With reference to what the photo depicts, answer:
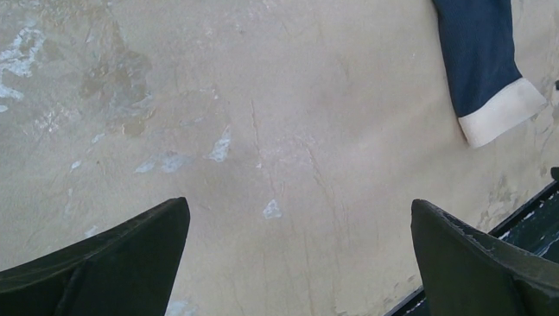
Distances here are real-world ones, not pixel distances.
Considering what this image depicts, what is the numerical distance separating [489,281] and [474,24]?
1.041ft

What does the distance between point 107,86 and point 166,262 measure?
0.561 ft

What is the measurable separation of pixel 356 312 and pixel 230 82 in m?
0.264

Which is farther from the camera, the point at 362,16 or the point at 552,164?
the point at 552,164

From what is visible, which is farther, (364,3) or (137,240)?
(364,3)

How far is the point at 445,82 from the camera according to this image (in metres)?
0.351

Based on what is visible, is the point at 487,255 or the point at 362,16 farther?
the point at 362,16

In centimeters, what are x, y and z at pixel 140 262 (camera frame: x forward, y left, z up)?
(11.2, 4.0, -3.0)

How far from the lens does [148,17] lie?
256mm

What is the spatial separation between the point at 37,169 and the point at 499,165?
436 millimetres

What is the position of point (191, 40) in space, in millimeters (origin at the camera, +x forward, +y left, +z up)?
(268, 62, 84)

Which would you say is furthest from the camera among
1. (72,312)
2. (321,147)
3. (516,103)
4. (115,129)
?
(516,103)

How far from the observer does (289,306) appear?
35.2 centimetres

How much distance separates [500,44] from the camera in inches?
13.18

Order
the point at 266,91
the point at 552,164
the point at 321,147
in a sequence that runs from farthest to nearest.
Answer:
the point at 552,164, the point at 321,147, the point at 266,91

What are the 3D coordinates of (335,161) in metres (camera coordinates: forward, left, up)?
(0.331, -0.051, -0.003)

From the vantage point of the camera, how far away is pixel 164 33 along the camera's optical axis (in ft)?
0.859

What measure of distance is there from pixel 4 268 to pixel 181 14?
0.206 m

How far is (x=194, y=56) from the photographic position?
27.2 cm

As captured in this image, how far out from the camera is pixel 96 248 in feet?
0.322

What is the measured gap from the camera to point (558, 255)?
1.545 ft

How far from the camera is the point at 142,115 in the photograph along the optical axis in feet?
0.888

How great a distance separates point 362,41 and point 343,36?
1.9 centimetres
